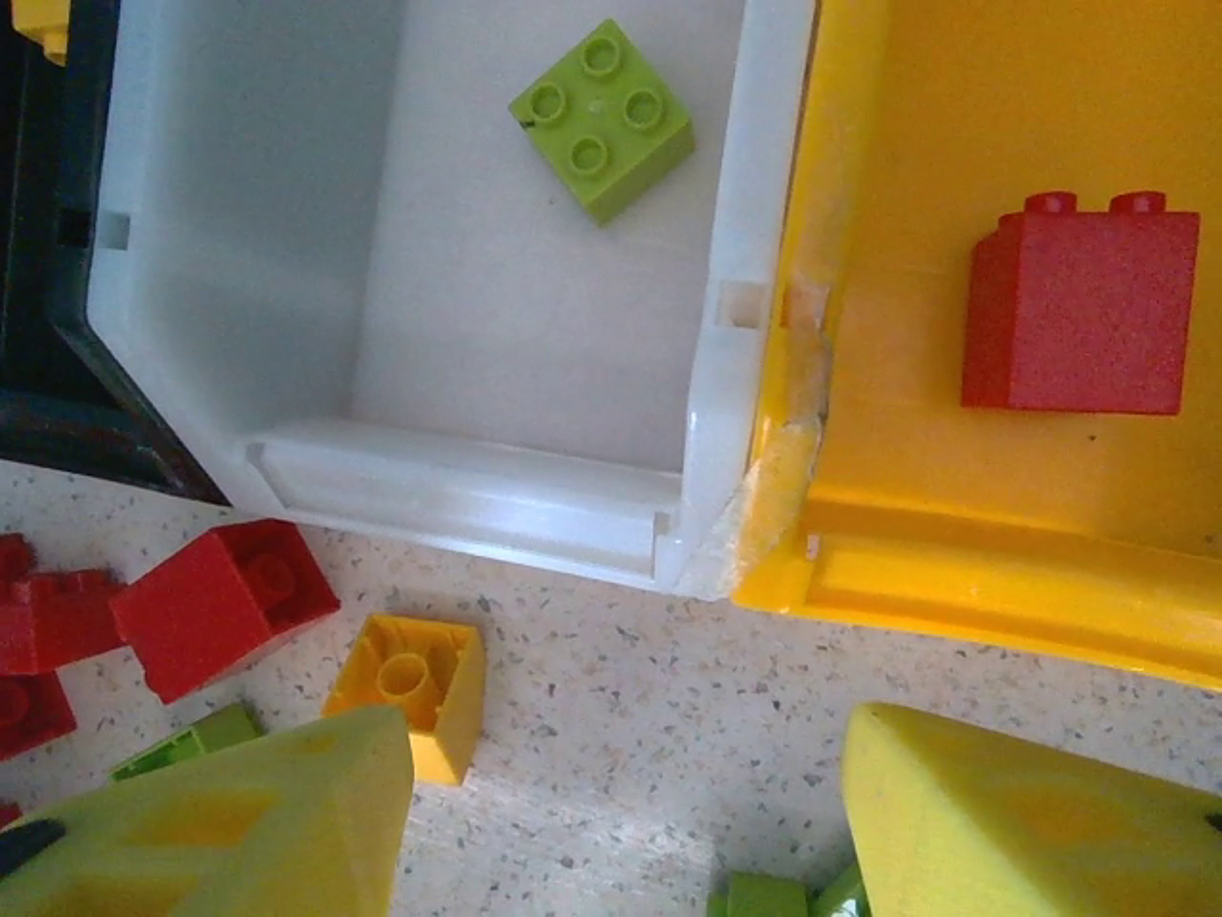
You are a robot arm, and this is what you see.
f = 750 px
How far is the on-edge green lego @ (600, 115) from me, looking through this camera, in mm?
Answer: 172 mm
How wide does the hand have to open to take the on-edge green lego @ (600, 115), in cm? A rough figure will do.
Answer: 3 cm
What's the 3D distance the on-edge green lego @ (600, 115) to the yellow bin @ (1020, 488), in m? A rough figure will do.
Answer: 0.13 m
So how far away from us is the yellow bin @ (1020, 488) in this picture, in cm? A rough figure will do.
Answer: 18 cm
